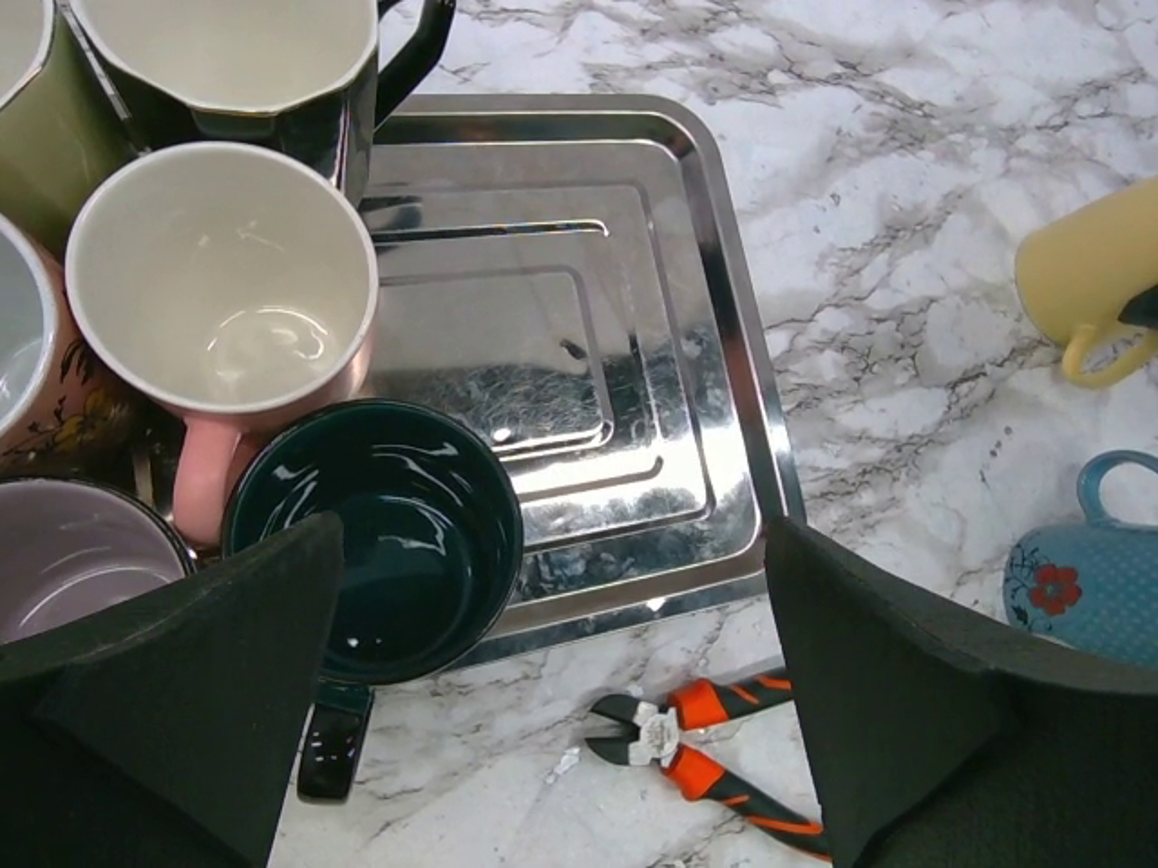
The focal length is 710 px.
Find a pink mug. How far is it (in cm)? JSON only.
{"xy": [223, 270], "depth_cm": 25.3}
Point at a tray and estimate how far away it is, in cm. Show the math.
Location: (569, 306)
Opposite edges: (499, 96), (626, 627)
Span in the image = √((626 - 499)² + (627 - 96)²) = 546 px
Physical span ≈ 26.2 cm
Depth = focal length × physical span / span in the image = 710 × 26.2 / 546 = 34.1 cm
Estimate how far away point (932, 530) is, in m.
0.379
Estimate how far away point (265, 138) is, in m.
0.211
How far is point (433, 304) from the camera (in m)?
0.325
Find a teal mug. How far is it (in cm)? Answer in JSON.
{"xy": [1079, 588], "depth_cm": 34.8}
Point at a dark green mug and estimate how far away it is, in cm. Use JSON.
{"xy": [424, 501], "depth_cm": 29.2}
